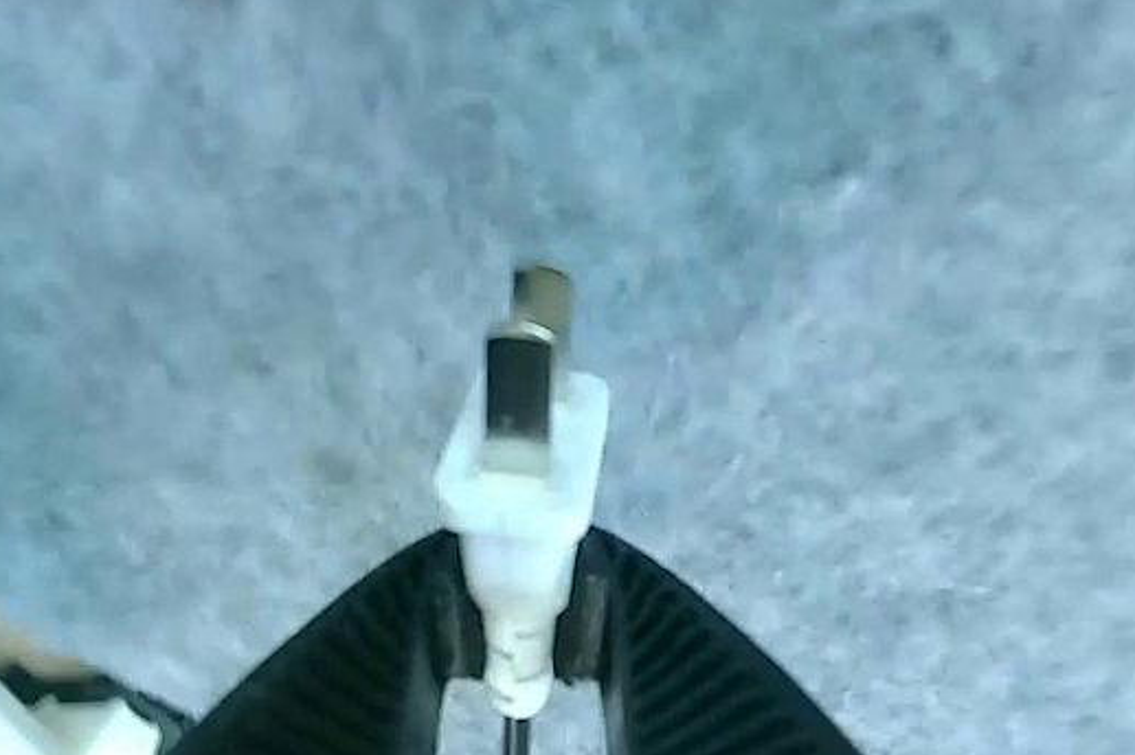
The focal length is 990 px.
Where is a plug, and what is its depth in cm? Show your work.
Position in the image: (519, 464)
Opposite edges: (438, 471), (592, 507)
Size in the image = √((592 − 438)² + (507 − 471)²) = 158 px
Actual size ≈ 1.5 cm
Distance from the camera = focal length × actual size ÷ size in the image = 990 × 1.5 ÷ 158 = 9.4 cm
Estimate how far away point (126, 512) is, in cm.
15.8
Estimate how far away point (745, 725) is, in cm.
9.3
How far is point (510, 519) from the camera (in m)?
0.091
